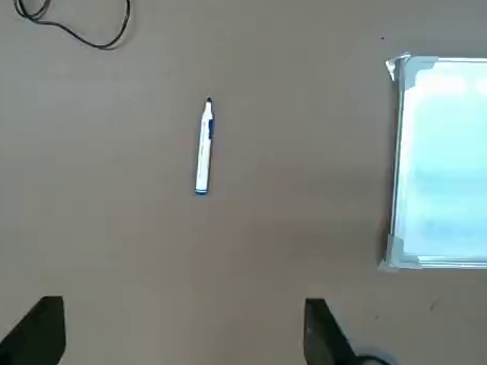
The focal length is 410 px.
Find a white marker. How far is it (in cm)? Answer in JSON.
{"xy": [203, 147], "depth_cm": 57.9}
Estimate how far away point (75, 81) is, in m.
0.582
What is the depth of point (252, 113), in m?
0.578
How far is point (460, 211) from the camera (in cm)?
57.3
